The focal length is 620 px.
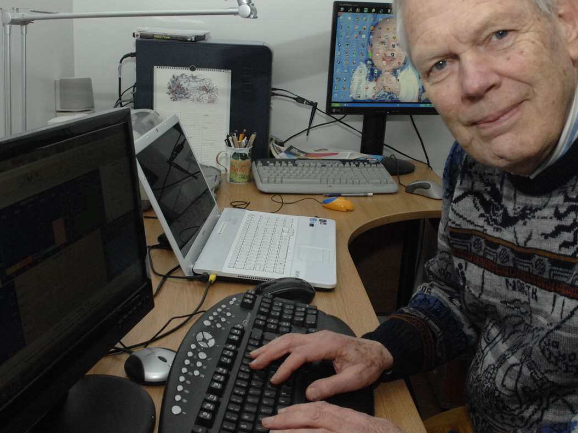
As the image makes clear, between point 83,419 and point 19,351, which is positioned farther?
point 83,419

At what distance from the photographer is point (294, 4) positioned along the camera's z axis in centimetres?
210

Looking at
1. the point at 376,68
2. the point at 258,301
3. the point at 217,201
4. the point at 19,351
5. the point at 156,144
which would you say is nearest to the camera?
the point at 19,351

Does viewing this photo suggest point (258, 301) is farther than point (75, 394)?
Yes

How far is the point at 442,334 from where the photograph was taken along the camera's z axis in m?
1.09

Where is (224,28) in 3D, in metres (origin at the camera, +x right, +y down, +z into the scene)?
(-0.22, -0.64, 2.09)

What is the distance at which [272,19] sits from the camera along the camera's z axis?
211 cm

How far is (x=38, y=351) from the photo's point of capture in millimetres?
688

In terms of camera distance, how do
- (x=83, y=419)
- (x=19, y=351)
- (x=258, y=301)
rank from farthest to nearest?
(x=258, y=301), (x=83, y=419), (x=19, y=351)

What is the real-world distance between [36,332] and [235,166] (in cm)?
118

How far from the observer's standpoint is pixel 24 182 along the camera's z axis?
2.12 feet

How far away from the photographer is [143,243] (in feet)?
2.99

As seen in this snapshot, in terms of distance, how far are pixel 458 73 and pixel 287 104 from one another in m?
1.38

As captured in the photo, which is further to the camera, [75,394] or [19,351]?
[75,394]

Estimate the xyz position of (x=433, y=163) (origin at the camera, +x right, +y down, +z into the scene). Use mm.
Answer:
(543, -200, 2330)

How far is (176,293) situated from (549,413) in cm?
67

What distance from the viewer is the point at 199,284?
4.02 feet

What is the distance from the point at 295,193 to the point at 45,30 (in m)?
0.87

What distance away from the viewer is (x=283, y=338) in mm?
888

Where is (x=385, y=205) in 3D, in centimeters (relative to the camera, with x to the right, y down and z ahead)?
(28, -3, 176)

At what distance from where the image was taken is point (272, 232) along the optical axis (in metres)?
1.43

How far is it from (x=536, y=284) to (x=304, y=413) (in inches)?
15.8

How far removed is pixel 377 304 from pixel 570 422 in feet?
5.46
